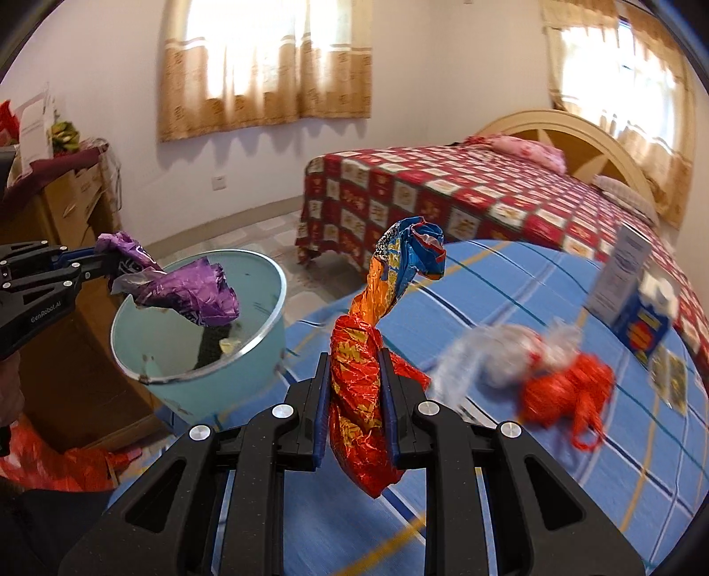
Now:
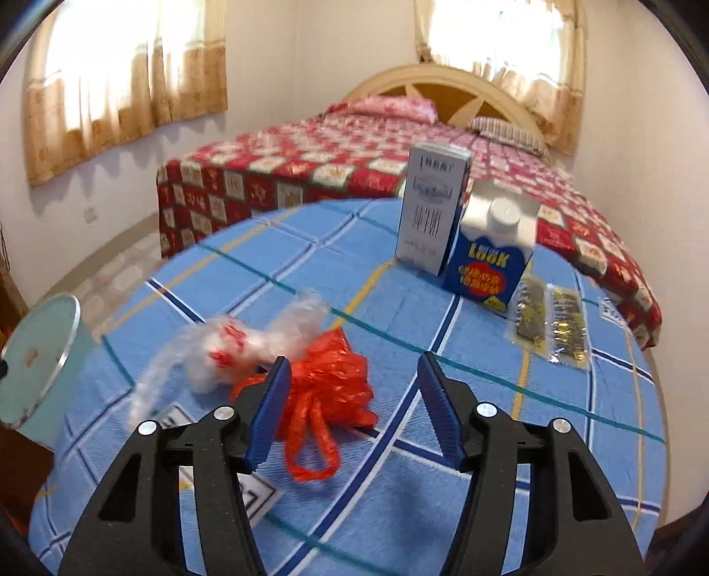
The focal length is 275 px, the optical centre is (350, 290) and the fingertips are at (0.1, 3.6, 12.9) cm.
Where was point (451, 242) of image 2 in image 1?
[628, 303]
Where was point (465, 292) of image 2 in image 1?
[626, 343]
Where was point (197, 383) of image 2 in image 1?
[506, 377]
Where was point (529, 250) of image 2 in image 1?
[671, 321]
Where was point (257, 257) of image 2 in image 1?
[496, 280]
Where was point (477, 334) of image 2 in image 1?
[635, 375]
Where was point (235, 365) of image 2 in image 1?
[536, 366]
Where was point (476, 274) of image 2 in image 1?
[637, 331]
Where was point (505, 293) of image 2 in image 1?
[649, 350]
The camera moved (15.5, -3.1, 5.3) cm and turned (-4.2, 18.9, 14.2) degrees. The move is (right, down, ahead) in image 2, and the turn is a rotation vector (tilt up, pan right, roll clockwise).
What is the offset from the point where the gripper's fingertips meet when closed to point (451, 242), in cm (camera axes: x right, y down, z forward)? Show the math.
Match in image 1: (628, 303)
Lens distortion: too large to triangulate
Estimated depth: about 26.7 cm
Right of the camera: about 10.4 cm
Down from the camera: about -5.0 cm
From the fingertips = (right, down, depth) - fingertips = (10.4, -5.0, 26.7) - (0.1, 3.6, 12.9) = (10.3, -8.6, 13.8) cm
Would the fingertips close on that exact spot? no
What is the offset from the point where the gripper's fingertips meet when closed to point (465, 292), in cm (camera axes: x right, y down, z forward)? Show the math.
Match in image 1: (626, 343)
Lens distortion: too large to triangulate
Estimated depth: about 24.7 cm
Right of the camera: about 11.0 cm
Down from the camera: about 0.2 cm
From the fingertips = (right, down, depth) - fingertips = (11.0, 0.2, 24.7) - (0.1, 3.6, 12.9) = (10.9, -3.4, 11.8) cm
Would the fingertips close on that exact spot? no
